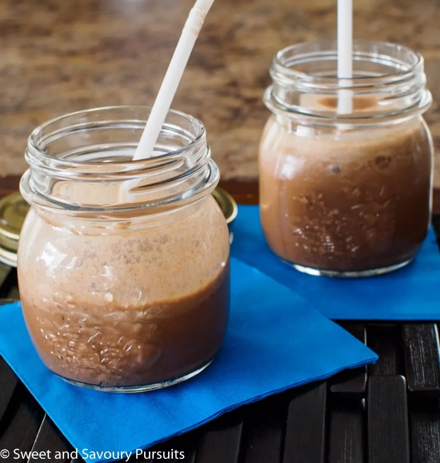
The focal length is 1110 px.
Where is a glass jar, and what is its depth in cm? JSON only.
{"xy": [124, 250], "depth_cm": 40.3}
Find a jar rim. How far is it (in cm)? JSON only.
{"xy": [112, 162], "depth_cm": 41.4}
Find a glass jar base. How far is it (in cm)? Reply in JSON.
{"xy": [137, 387], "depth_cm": 42.2}
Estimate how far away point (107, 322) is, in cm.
40.6
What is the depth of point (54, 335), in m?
0.418
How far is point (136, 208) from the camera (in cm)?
39.9
